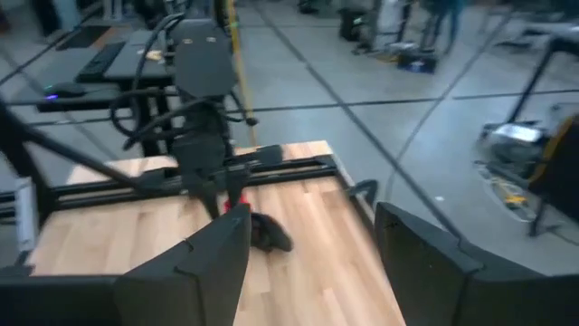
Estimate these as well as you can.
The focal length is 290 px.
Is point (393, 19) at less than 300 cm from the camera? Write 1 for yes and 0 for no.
0
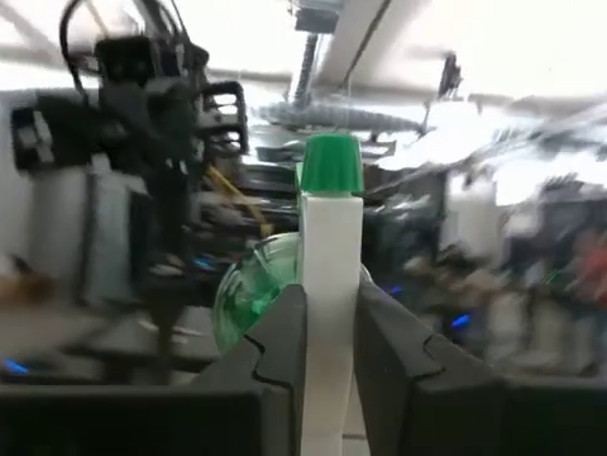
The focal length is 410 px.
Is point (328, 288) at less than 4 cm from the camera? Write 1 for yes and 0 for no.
0
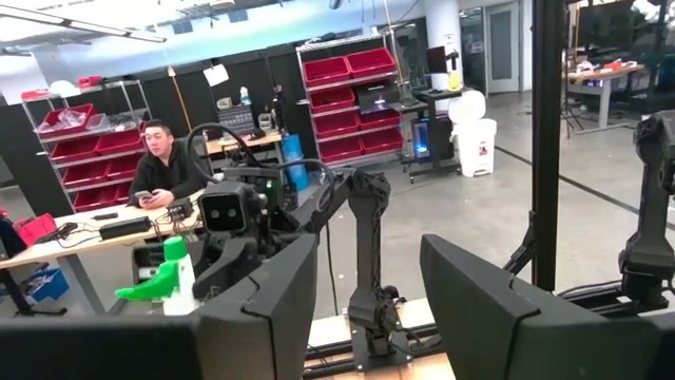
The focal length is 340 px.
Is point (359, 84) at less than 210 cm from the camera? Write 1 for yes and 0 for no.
0
